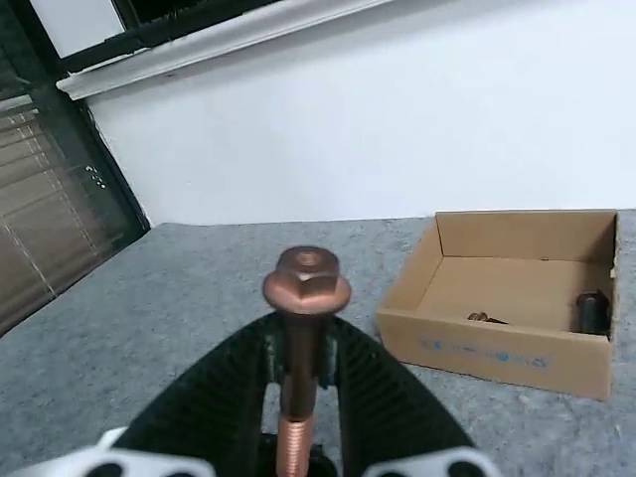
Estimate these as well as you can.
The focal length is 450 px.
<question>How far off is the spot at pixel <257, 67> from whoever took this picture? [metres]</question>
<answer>0.527 meters</answer>
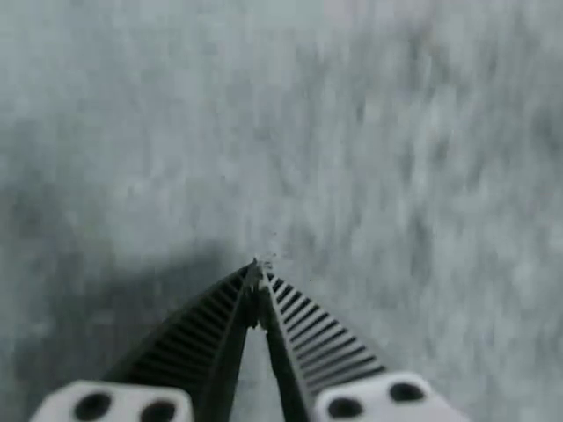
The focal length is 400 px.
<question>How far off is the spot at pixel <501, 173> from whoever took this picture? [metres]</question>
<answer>0.156 meters</answer>
